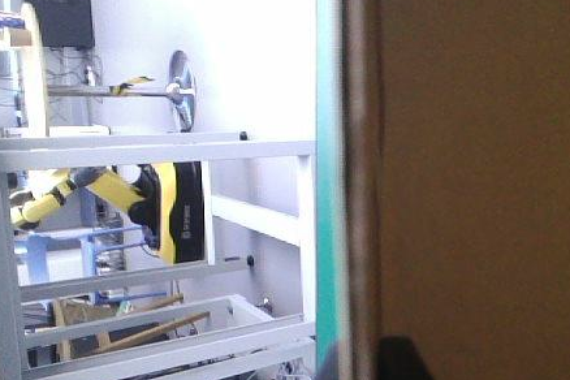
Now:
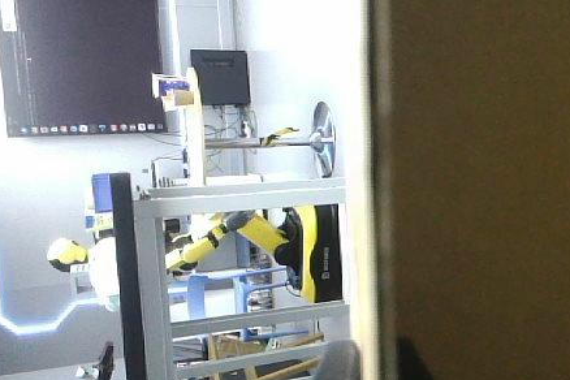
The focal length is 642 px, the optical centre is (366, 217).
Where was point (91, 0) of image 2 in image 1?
out of view
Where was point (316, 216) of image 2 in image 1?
[176, 173]
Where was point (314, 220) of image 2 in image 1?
[173, 177]
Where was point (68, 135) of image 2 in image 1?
out of view
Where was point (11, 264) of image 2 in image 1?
out of view
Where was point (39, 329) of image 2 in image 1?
out of view
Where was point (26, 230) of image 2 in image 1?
out of view
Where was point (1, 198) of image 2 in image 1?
out of view
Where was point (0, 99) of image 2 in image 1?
out of view
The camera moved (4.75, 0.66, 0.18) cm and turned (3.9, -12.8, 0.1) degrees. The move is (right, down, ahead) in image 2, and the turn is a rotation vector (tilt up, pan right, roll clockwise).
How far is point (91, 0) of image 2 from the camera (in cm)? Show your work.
Same point in image 1: out of view, so can't triangulate
Depth by eye ≈ 477.6 cm
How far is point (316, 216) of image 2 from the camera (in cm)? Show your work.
Same point in image 1: (176, 173)
Lens distortion: small
Corrected for the turn = (176, 173) rotated by (-3.9, 12.8, -0.1) degrees = (325, 218)
Parallax in x = 325 - 316 = 9 px, too small to triangulate
Depth by eye ≈ 351.6 cm
